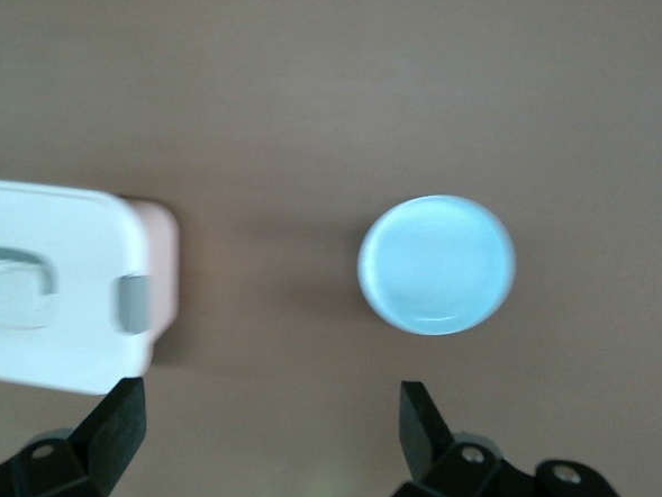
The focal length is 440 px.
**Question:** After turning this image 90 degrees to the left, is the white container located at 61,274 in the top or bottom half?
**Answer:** Bottom

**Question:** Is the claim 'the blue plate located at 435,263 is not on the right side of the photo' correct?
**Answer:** No

